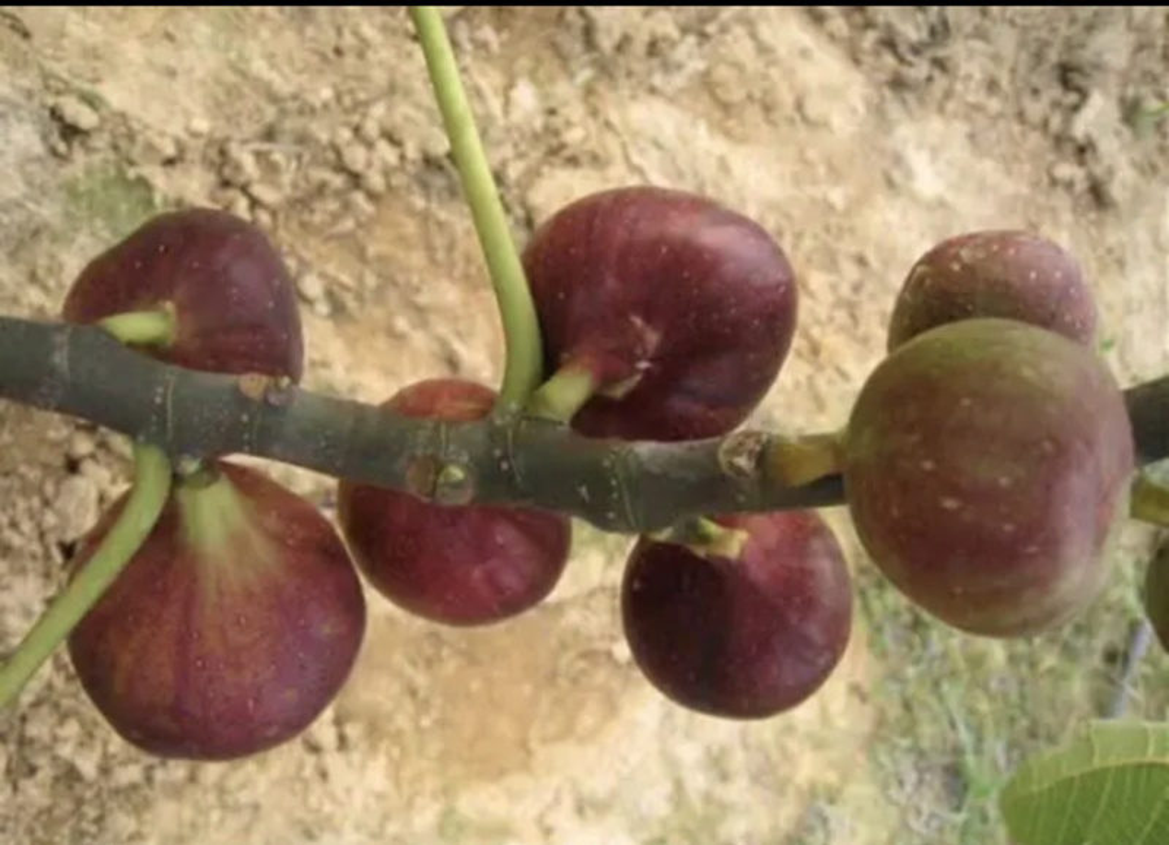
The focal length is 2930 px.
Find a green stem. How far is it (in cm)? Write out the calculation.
Pixel: (705, 537)
Opposite edges: (648, 534), (745, 544)
Apparent size = sqrt((745 - 648)^2 + (544 - 534)^2) = 98 px
Actual size: about 1.8 cm
Distance from the camera = focal length * actual size / apparent size = 2930 * 1.8 / 98 = 53.8 cm
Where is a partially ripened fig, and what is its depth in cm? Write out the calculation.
Pixel: (989, 474)
Opposite edges: (972, 319), (1010, 635)
Apparent size = sqrt((1010 - 972)^2 + (635 - 319)^2) = 318 px
Actual size: about 4.5 cm
Distance from the camera = focal length * actual size / apparent size = 2930 * 4.5 / 318 = 41.5 cm
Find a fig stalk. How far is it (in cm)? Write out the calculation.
Pixel: (143, 326)
Opposite edges: (98, 325), (177, 326)
Apparent size = sqrt((177 - 98)^2 + (326 - 325)^2) = 79 px
Actual size: about 1.4 cm
Distance from the camera = focal length * actual size / apparent size = 2930 * 1.4 / 79 = 51.9 cm
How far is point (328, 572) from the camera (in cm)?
54.3
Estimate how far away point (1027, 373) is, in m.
0.414
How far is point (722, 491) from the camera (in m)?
0.453
